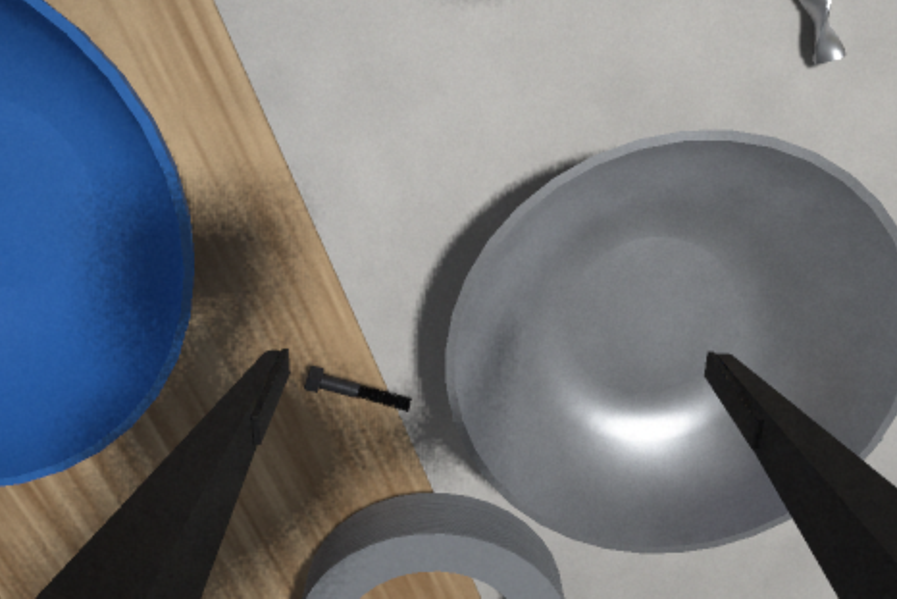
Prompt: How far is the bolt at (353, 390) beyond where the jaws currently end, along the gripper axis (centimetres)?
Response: 10.8

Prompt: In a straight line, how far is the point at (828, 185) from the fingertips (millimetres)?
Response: 136

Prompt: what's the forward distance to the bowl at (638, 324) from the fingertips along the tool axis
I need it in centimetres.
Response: 11.3

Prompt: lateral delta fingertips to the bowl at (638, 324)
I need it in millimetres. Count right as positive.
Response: 61

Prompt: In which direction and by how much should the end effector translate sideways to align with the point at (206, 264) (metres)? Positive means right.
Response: -0.099

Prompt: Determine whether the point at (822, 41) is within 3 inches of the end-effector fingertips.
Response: no

